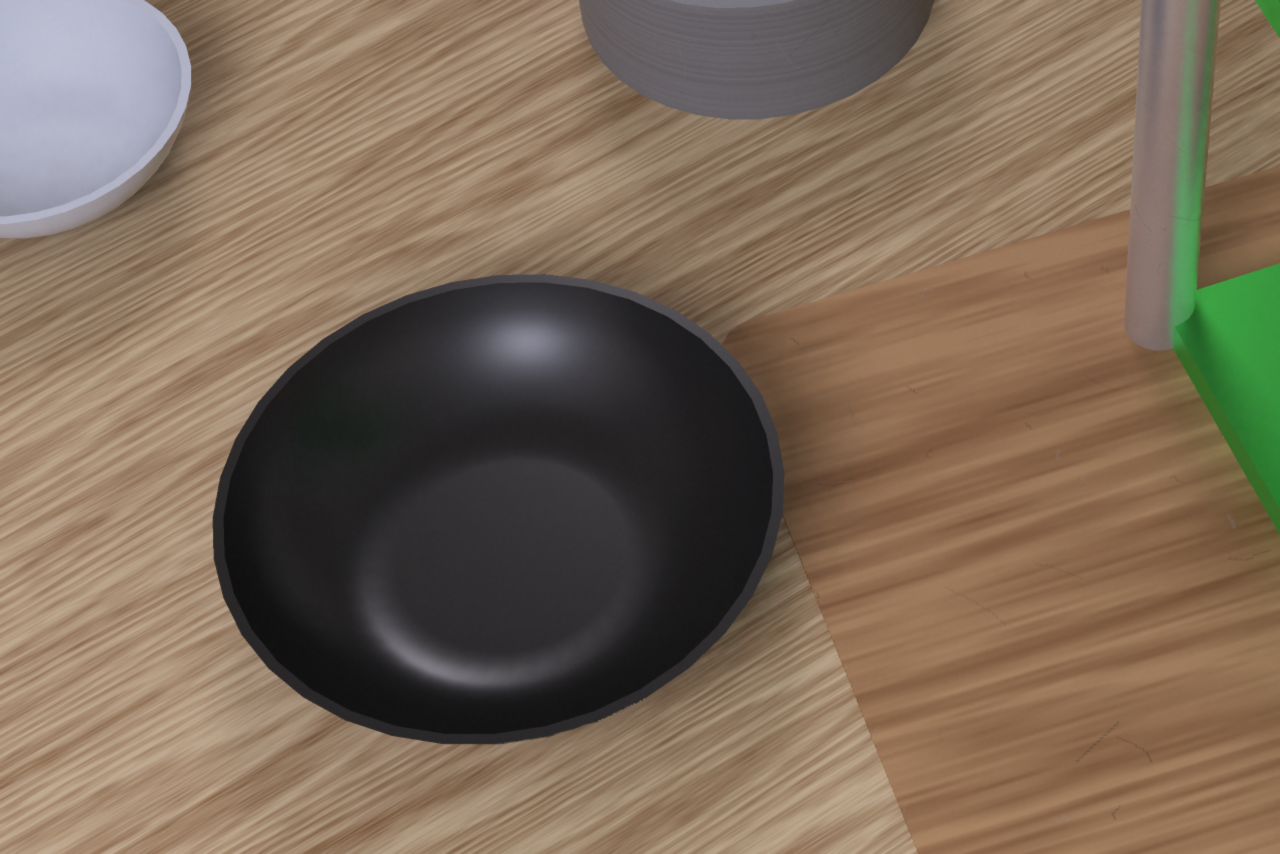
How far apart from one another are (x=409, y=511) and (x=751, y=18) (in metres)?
0.181

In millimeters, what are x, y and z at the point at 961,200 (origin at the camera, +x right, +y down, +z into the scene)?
(96, -68, 852)

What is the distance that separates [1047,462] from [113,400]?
273 millimetres

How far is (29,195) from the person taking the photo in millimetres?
886

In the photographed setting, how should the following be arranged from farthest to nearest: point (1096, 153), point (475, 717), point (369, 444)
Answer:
point (1096, 153) → point (369, 444) → point (475, 717)

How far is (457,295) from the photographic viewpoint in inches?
31.88

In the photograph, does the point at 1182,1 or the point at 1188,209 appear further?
the point at 1188,209

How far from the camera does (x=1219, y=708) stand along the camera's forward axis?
73.7 cm

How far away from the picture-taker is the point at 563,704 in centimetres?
74.5

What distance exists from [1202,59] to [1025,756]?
0.183m

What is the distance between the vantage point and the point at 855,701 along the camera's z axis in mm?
751

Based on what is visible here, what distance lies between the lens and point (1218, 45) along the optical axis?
34.61 inches

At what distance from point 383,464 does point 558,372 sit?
5.6 centimetres

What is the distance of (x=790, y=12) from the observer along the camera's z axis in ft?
2.773

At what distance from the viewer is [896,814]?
28.72 inches

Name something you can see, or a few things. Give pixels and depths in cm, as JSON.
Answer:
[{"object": "bowl", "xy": [498, 509], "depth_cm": 79.5}]

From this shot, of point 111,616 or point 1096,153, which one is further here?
point 1096,153

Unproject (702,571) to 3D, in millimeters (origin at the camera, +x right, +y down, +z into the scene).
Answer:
(17, 39, 767)
